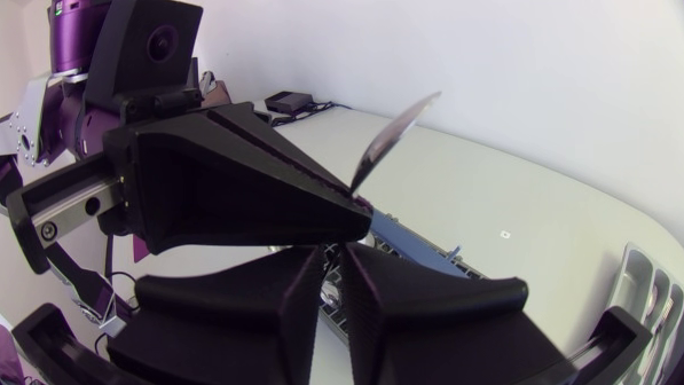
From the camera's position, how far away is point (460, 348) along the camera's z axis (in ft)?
0.111

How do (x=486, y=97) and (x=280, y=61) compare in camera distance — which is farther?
(x=280, y=61)

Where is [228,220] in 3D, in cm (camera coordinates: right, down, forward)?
(-4.2, 1.1, 9.1)

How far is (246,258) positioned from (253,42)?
4.110ft

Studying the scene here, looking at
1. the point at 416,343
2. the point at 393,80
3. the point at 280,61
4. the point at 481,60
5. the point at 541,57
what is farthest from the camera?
the point at 280,61

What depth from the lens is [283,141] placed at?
104mm

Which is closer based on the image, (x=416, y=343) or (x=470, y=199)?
(x=416, y=343)

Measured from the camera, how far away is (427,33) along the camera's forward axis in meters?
0.560

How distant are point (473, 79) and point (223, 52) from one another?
1.787 metres

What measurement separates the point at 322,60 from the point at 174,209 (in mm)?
983

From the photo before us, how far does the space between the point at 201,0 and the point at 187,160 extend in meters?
2.275

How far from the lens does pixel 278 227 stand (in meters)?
0.088

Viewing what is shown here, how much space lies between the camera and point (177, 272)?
0.478 m

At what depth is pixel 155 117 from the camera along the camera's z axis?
0.090 m

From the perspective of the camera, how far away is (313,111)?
0.995 meters

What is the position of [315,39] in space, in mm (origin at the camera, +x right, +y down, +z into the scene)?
(-99, -585, 874)

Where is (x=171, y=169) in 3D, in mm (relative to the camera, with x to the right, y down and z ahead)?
(-62, -8, 80)

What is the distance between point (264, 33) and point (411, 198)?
112.7cm

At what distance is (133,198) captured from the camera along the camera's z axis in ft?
0.235

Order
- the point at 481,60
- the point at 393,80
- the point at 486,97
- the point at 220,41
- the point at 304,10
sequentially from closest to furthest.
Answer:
the point at 481,60, the point at 486,97, the point at 393,80, the point at 304,10, the point at 220,41

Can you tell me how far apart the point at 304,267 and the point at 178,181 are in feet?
0.196

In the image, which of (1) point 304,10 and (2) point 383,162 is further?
(1) point 304,10

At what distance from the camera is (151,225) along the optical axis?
3.03 inches
